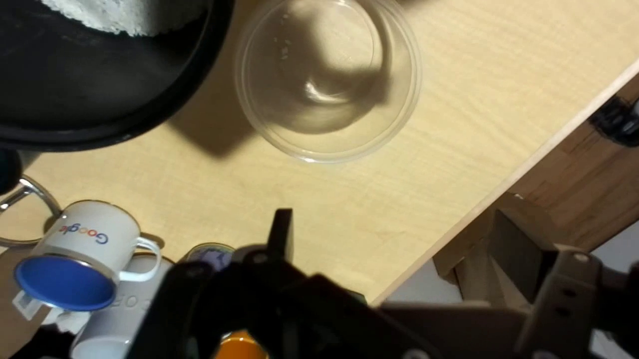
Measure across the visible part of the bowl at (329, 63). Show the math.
True size: about 17.3 cm
Edges: (235, 81), (421, 81)
Size in pixels = 421 - 235 = 186 px
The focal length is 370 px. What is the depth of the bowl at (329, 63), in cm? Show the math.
Depth = focal length * true size / size in pixels = 370 * 17.3 / 186 = 34.4 cm
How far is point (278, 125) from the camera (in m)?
0.368
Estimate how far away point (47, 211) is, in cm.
43.5
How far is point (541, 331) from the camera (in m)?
0.076
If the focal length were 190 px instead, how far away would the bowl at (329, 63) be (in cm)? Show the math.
Depth = focal length * true size / size in pixels = 190 * 17.3 / 186 = 17.7 cm
